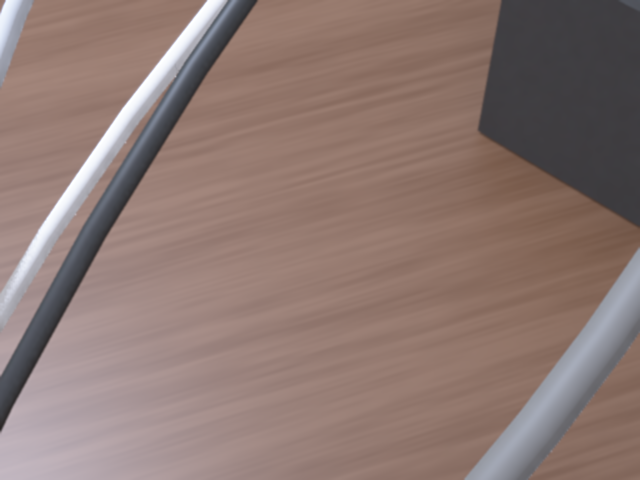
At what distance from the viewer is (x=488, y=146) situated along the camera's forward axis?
518mm

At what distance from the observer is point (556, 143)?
48.9 cm

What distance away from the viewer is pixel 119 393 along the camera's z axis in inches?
17.75

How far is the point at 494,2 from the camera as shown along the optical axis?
0.568 meters

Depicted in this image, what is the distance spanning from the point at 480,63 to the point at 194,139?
0.474 ft

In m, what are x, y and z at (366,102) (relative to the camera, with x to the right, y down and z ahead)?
(0.022, -0.066, 0.533)

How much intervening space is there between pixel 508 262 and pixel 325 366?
0.307 ft

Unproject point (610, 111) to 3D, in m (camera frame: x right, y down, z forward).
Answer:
(0.118, -0.052, 0.453)

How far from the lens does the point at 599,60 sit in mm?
437

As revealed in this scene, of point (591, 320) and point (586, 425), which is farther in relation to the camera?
point (586, 425)

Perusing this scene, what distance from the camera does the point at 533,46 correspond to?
456 mm

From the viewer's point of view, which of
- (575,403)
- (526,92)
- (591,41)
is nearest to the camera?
(575,403)

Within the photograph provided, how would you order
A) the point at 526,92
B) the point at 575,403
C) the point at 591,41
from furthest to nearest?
the point at 526,92 > the point at 591,41 > the point at 575,403

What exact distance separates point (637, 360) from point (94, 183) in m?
0.300

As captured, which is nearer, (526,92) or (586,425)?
(586,425)

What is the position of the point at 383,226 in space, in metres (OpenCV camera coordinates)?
(0.028, -0.006, 0.494)

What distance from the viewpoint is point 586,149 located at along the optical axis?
479mm

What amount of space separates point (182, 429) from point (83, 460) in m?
0.040

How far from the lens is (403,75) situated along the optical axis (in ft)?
1.777

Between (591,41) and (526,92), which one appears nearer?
(591,41)

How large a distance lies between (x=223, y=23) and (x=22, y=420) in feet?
1.000

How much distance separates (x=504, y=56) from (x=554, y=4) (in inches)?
1.74

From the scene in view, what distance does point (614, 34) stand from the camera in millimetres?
422
